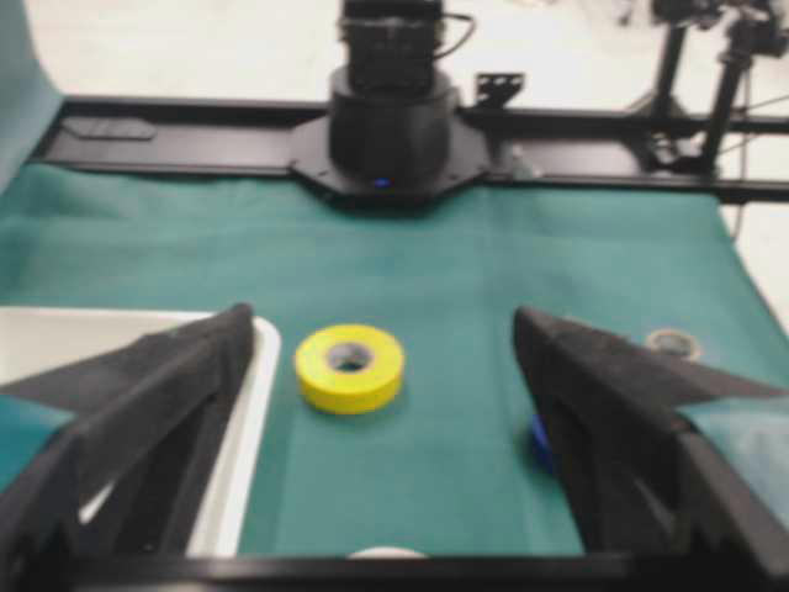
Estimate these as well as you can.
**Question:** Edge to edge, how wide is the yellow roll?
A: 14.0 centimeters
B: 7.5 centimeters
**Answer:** B: 7.5 centimeters

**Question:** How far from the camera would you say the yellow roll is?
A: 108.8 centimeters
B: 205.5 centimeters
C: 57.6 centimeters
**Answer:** C: 57.6 centimeters

